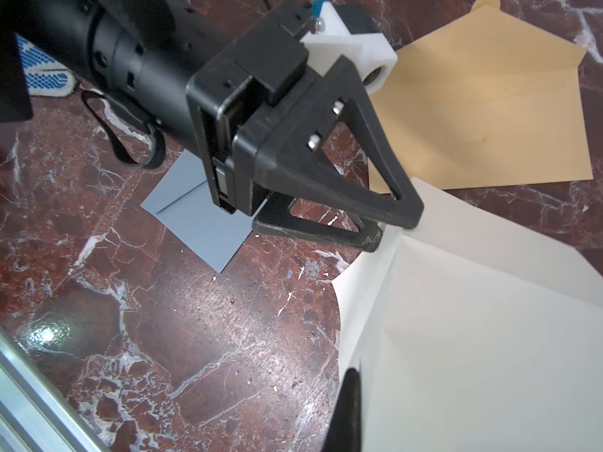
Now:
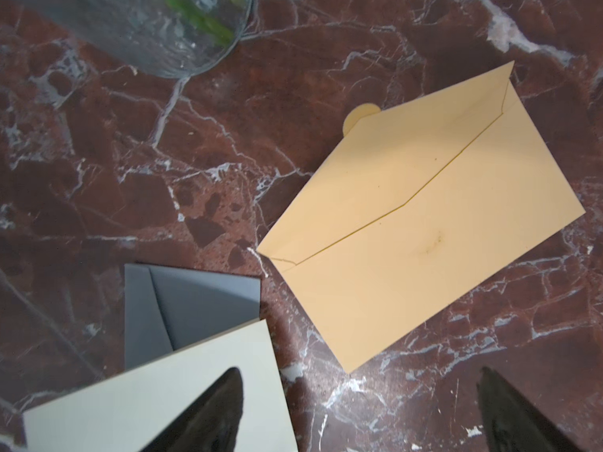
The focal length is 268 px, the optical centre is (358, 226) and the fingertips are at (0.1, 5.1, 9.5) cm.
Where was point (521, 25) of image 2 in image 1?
[599, 44]
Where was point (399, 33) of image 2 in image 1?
[520, 7]
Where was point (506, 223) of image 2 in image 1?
[535, 156]
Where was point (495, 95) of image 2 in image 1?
[563, 71]
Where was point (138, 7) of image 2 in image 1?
out of view
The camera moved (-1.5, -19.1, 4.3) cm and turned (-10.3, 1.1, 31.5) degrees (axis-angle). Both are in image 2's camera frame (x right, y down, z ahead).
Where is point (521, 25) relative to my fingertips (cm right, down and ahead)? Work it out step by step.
In image 1: (599, 44)
Lens distortion: small
Without the rotation = (599, 44) rotated by (10.3, -1.1, -31.5) degrees = (470, -158)
Disparity in y = -158 - 25 = -183 px
Pixels from centre = -158 - 226 = -384 px
Depth = (focal length * move down - pixels from centre * move ahead) / disparity = (268 * (-19.1) - (-384) * 4.3) / (-183) = (-5118.8 - (-1651.2)) / (-183) = -3467.6 / (-183) = 18.9 cm
Right of the camera ≈ 11.5 cm
Down from the camera ≈ -13.2 cm
Offset = (right, down, depth) - fingertips = (11.5, -13.2, 18.9) - (0.1, 5.1, 9.5) = (11.4, -18.3, 9.4) cm
Would the fingertips close on that exact spot? no
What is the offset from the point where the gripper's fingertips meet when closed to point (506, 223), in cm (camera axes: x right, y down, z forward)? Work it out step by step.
In image 1: (535, 156)
Lens distortion: small
Without the rotation = (535, 156) rotated by (10.3, -1.1, -31.5) degrees = (464, 14)
Disparity in y = 14 - 223 = -209 px
Pixels from centre = 14 - 226 = -212 px
Depth = (focal length * move down - pixels from centre * move ahead) / disparity = (268 * (-19.1) - (-212) * 4.3) / (-209) = (-5118.8 - (-911.6)) / (-209) = -4207.2 / (-209) = 20.1 cm
Right of the camera = (x - centre x) * depth / focal length = (506 - 358) * 20.1 / 268 = 11.1 cm
Down from the camera = (y - centre y) * depth / focal length = (223 - 226) * 20.1 / 268 = -0.2 cm
Offset = (right, down, depth) - fingertips = (11.1, -0.2, 20.1) - (0.1, 5.1, 9.5) = (11.0, -5.3, 10.6) cm
Would the fingertips close on that exact spot? no
